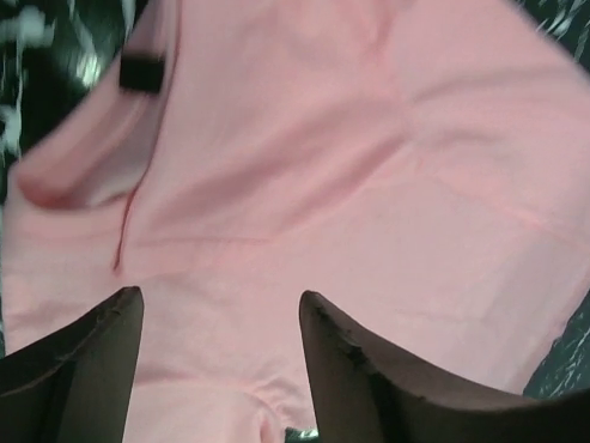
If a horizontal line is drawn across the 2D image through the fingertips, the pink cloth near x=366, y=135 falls above it.
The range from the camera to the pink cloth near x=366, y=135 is 267 mm.
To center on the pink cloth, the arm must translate right.
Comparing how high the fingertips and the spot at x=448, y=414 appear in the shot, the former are higher.
